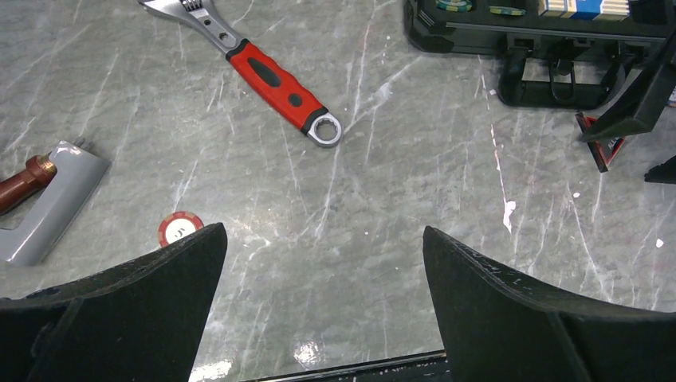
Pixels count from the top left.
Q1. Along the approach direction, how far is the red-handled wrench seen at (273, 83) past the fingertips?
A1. 20.6 cm

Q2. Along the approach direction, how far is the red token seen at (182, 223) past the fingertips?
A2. 9.3 cm

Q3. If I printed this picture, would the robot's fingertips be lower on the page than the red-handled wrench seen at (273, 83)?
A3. yes

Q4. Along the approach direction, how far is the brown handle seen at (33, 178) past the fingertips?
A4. 10.4 cm

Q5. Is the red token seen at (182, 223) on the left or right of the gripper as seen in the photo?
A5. left

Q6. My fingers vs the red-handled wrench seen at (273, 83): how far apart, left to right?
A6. left: 5.6 cm

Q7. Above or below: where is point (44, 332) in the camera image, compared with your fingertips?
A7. below

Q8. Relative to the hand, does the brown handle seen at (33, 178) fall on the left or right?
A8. left

